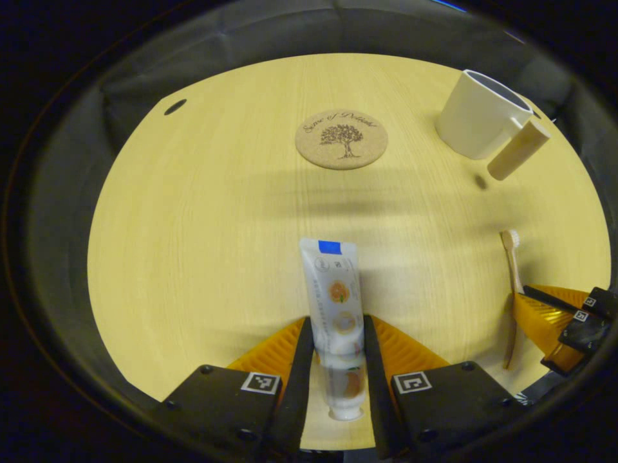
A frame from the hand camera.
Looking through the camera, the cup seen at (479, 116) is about 11.1 cm away.
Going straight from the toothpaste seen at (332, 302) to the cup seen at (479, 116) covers 22.4 cm.
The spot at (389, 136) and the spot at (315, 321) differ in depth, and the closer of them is the spot at (315, 321).
